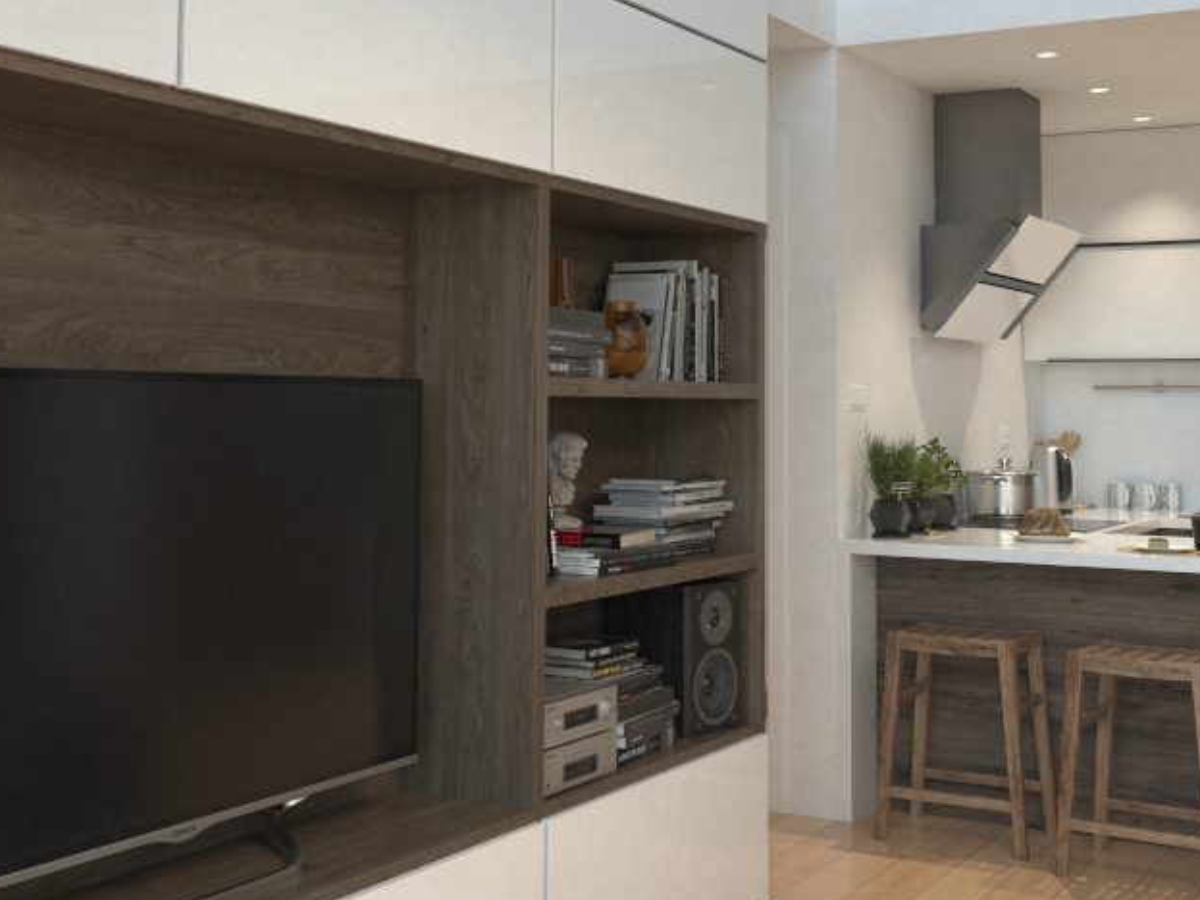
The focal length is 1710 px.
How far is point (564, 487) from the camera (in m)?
3.607
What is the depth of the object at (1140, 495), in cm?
708.2
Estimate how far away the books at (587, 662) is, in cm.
366.8
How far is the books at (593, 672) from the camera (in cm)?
366.6
